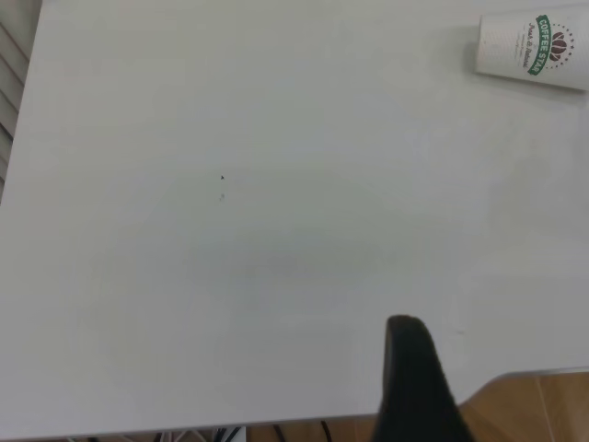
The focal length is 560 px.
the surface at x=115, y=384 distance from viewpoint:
47.6 cm
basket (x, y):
no basket in view
